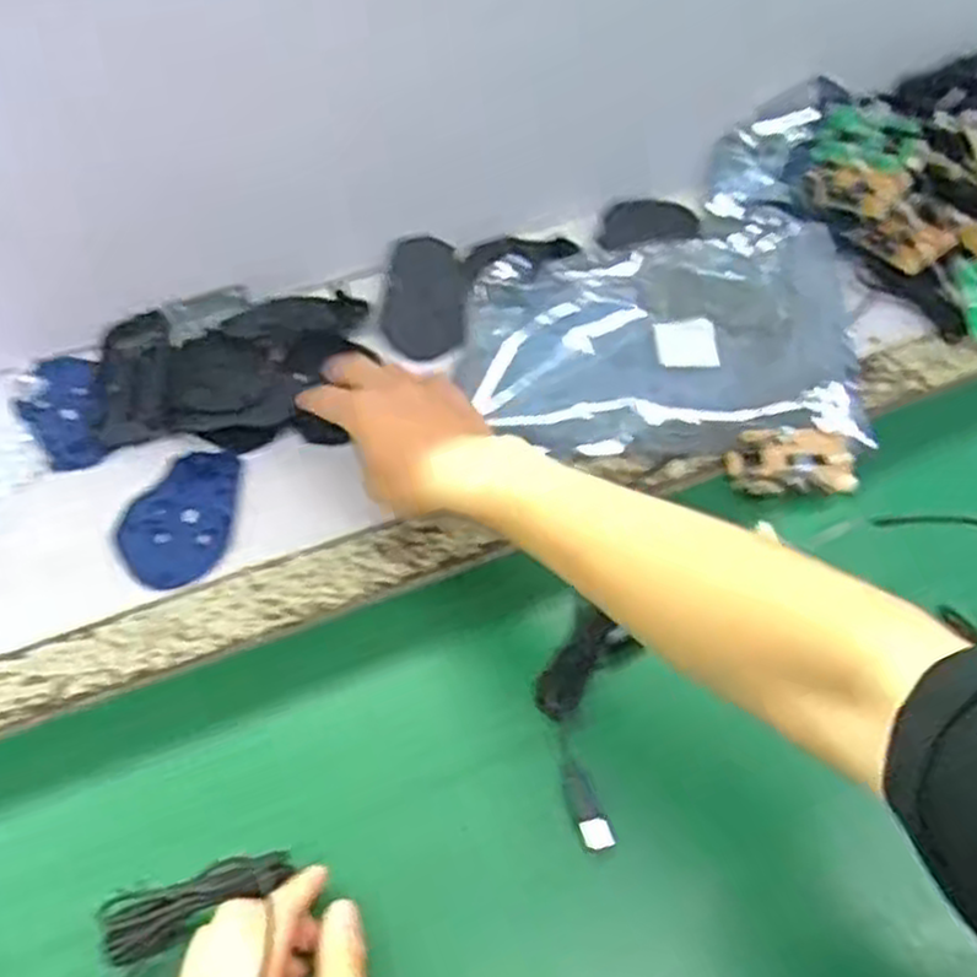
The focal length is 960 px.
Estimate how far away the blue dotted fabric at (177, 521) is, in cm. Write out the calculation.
Opposite edges: (126, 571), (242, 463)
True span ≈ 10.3 cm
Span in pixels = √((242 - 126)² + (571 - 463)²) = 158 px
Depth = focal length × true span / span in pixels = 960 × 10.3 / 158 = 62.6 cm
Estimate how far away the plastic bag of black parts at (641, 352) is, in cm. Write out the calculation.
Opposite edges: (455, 358), (852, 335)
True span ≈ 28.5 cm
Span in pixels = √((852 - 455)² + (358 - 335)²) = 398 px
Depth = focal length × true span / span in pixels = 960 × 28.5 / 398 = 68.7 cm
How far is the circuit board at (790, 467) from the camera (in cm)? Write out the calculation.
Opposite edges: (723, 464), (856, 459)
True span ≈ 8.7 cm
Span in pixels = √((856 - 723)² + (464 - 459)²) = 133 px
Depth = focal length × true span / span in pixels = 960 × 8.7 / 133 = 62.8 cm
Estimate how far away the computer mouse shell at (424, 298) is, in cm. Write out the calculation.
Opposite edges: (424, 235), (424, 362)
True span ≈ 9.7 cm
Span in pixels = 362 - 235 = 127 px
Depth = focal length × true span / span in pixels = 960 × 9.7 / 127 = 73.3 cm
